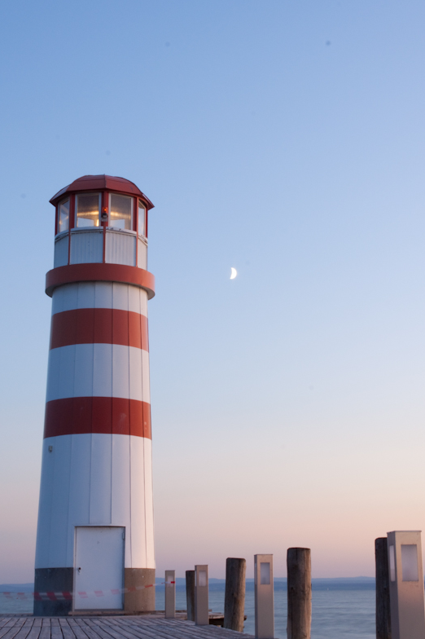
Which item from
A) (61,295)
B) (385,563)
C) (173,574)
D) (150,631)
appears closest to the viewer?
(385,563)

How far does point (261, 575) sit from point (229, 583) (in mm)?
4015

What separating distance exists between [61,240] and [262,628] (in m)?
10.9

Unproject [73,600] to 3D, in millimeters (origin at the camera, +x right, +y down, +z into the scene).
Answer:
(-2810, 5678, 15648)

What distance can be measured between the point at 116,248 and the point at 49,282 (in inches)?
68.4

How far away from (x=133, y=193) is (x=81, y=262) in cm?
217

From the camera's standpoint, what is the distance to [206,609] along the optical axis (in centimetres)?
1263

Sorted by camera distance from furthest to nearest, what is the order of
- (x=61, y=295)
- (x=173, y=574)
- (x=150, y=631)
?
(x=61, y=295)
(x=173, y=574)
(x=150, y=631)

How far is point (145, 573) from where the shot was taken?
53.7ft

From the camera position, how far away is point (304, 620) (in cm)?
1020

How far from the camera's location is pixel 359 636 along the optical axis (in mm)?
51998

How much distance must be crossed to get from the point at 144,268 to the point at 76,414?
3843mm

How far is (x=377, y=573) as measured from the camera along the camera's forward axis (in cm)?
864

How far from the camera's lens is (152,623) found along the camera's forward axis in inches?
516

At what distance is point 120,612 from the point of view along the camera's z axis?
15.9 m

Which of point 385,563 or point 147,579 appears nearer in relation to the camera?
point 385,563

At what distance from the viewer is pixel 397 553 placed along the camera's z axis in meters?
6.02

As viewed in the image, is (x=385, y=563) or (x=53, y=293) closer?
(x=385, y=563)

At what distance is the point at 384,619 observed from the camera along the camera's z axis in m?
8.54

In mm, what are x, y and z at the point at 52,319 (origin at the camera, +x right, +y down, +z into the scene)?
(-3709, -13, 17737)

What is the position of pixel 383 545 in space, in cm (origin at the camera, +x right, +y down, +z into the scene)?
(191, 251, 849)

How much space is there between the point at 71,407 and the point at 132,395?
4.37ft

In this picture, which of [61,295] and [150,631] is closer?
[150,631]
